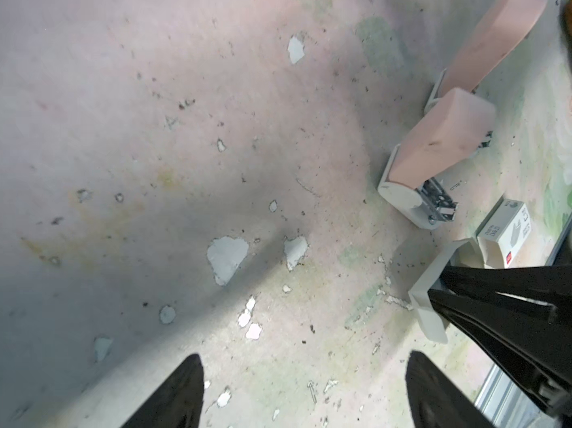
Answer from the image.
Query: Splitting the image down the middle and listing items per half, on which half's list, right or left, does the pink stapler appear?
Result: right
Query: Suppose a hand presses on the camera-view right side of the pink stapler and shoves it sideways; will the pink stapler go toward the gripper or away from the gripper?
Result: toward the gripper
